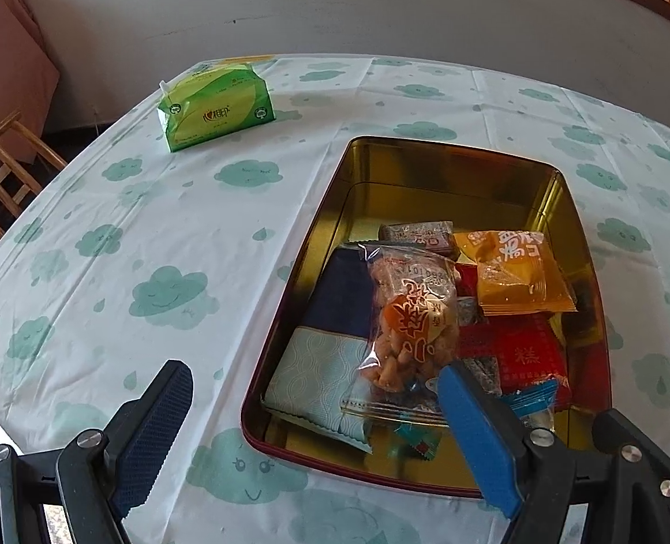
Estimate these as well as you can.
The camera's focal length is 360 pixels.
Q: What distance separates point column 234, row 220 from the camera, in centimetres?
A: That's 29.4cm.
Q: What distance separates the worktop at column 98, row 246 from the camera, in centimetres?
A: That's 29.0cm.
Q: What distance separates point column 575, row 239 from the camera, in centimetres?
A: That's 19.9cm.
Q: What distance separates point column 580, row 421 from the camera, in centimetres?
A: That's 15.1cm.
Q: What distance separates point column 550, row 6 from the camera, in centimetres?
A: That's 74.4cm.
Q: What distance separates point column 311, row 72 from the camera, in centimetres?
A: That's 50.4cm.
